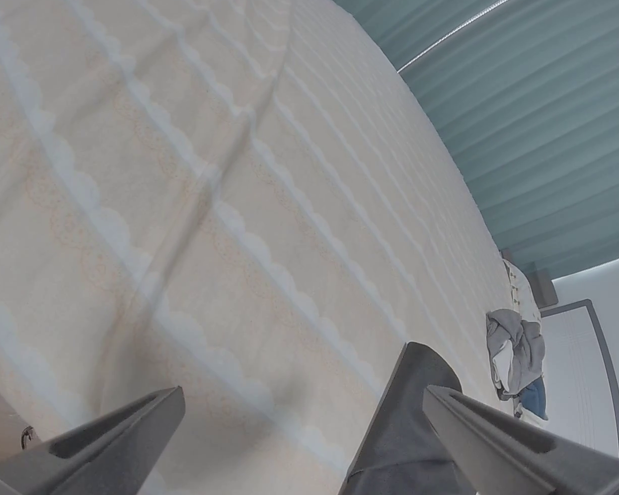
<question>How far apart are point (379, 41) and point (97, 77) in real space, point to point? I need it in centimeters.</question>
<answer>approximately 166.1 cm</answer>
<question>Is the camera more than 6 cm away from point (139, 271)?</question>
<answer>yep</answer>
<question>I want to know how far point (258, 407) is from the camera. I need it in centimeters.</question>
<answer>approximately 14.1 cm</answer>
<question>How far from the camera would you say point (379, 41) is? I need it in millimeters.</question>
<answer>approximately 1272 mm</answer>
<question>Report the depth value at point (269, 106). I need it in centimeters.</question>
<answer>approximately 25.7 cm</answer>
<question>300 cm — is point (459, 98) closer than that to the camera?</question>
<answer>yep</answer>
